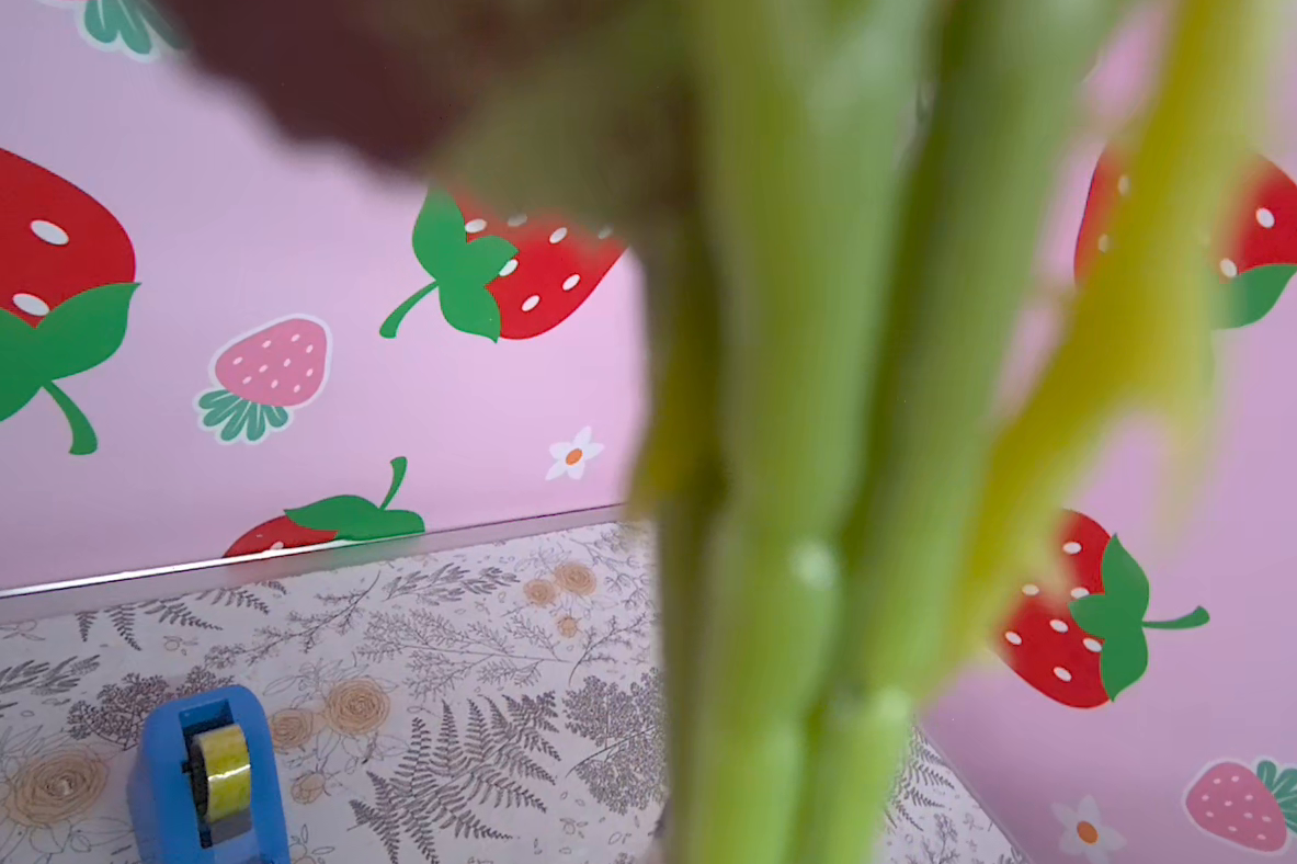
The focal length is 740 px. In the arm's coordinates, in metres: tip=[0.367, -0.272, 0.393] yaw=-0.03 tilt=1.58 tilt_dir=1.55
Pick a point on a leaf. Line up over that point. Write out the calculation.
Leaf: at (86, 328)
Spot straight below the gripper: (730, 813)
Gap right in the image: about -0.281 m
Gap up in the image: about 0.293 m
Image right, in the arm's axes = (cos(yaw), sin(yaw)) = (cos(-0.03), sin(-0.03)) = (1.000, -0.030)
Image up, in the arm's axes = (-sin(yaw), cos(yaw)) = (0.030, 1.000)
Move = gap right * image right + gap up * image up = -0.281 * (1.000, -0.030) + 0.293 * (0.030, 1.000) = (-0.272, 0.301) m
Goal = tip + move = (0.367, -0.272) + (-0.272, 0.301) = (0.095, 0.029) m
Length of the move = sqrt((-0.272)^2 + 0.301^2) = 0.406 m
Lined up before moving (within 0.02 m)? 0.406 >= 0.02, so no
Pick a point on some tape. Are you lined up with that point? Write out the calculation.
Tape: at (217, 748)
Spot straight below the gripper: (730, 813)
Gap right in the image: about -0.141 m
Gap up in the image: about 0.198 m
Image right, in the arm's axes = (cos(yaw), sin(yaw)) = (cos(-0.03), sin(-0.03)) = (1.000, -0.030)
Image up, in the arm's axes = (-sin(yaw), cos(yaw)) = (0.030, 1.000)
Move = gap right * image right + gap up * image up = -0.141 * (1.000, -0.030) + 0.198 * (0.030, 1.000) = (-0.135, 0.202) m
Goal = tip + move = (0.367, -0.272) + (-0.135, 0.202) = (0.232, -0.070) m
Length of the move = sqrt((-0.135)^2 + 0.202^2) = 0.243 m
Lined up (within 0.02 m)? 0.243 >= 0.02, so no
